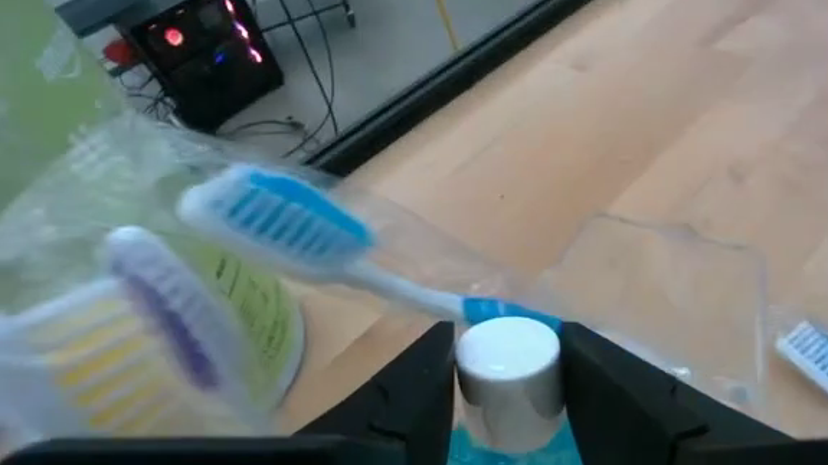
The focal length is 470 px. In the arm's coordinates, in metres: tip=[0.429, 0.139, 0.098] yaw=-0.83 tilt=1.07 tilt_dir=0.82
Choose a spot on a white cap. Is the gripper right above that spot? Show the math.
White cap: pixel (504, 351)
Spot straight below the gripper: (504, 337)
Gap right in the picture: about 0.000 m
Gap up in the picture: about -0.008 m
Picture right, in the arm's axes = (cos(yaw), sin(yaw)) = (cos(-0.83), sin(-0.83)) = (0.675, -0.738)
Picture up, in the arm's axes = (-sin(yaw), cos(yaw)) = (0.738, 0.675)
Move = gap right * picture right + gap up * picture up = 0.000 * (0.675, -0.738) + (-0.008) * (0.738, 0.675) = (-0.006, -0.005) m
Goal = tip + move = (0.429, 0.139) + (-0.006, -0.005) = (0.423, 0.134) m
Length of the move = sqrt((-0.006)^2 + (-0.005)^2) = 0.008 m
Lined up (within 0.02 m)? 0.008 < 0.02, so yes
